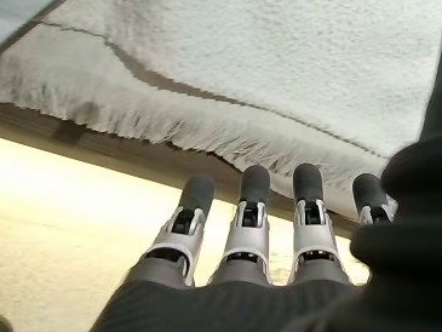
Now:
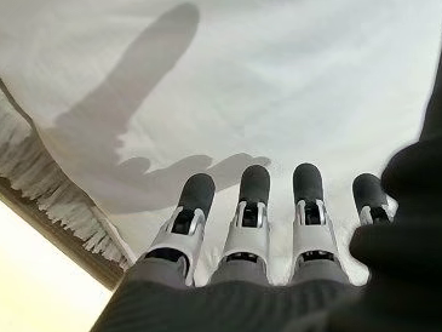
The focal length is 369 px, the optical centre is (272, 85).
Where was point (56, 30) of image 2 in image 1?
out of view
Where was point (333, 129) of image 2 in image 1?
out of view
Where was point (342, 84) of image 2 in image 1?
out of view
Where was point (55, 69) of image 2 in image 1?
out of view
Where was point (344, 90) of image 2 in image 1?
out of view
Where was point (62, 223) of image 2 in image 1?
out of view
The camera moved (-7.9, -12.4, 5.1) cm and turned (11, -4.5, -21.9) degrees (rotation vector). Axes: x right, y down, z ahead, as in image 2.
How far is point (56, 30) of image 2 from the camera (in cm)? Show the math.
Match in image 1: out of view, so can't triangulate
Depth ≈ 18.0 cm
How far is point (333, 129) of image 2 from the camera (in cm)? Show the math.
Match in image 1: out of view, so can't triangulate
Depth ≈ 22.8 cm
